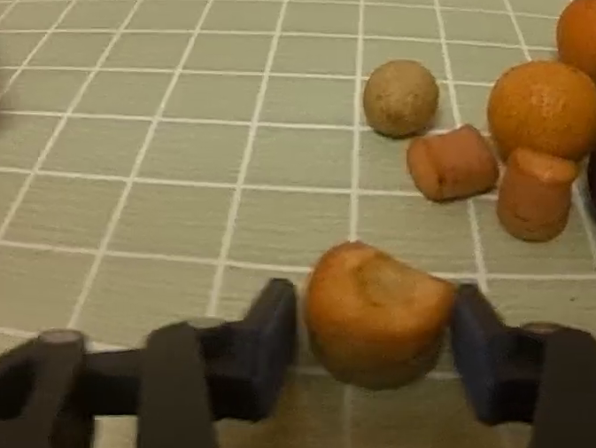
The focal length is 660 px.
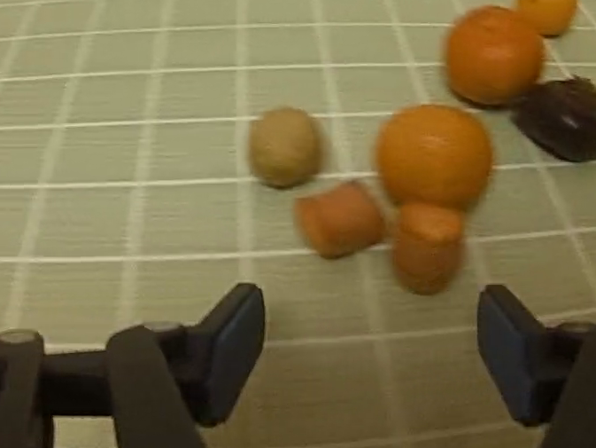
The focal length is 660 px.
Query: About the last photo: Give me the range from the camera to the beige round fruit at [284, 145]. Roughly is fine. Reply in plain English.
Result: The beige round fruit at [284, 145] is at a depth of 219 millimeters.
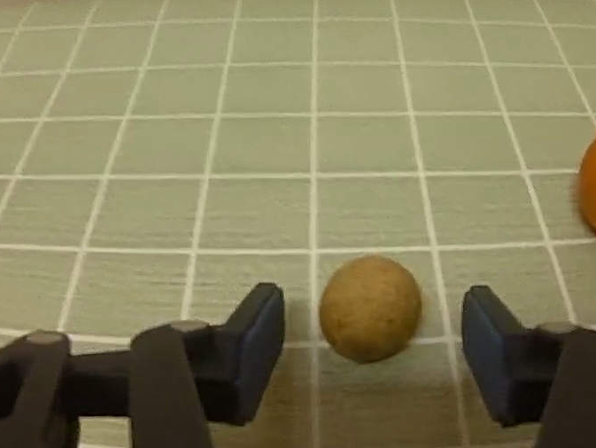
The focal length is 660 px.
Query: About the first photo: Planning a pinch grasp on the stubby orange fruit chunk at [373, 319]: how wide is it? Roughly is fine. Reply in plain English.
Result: The stubby orange fruit chunk at [373, 319] has a width of 35 millimeters.
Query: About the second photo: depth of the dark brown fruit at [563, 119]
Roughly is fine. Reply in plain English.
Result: The camera sees the dark brown fruit at [563, 119] at a depth of 246 millimeters.
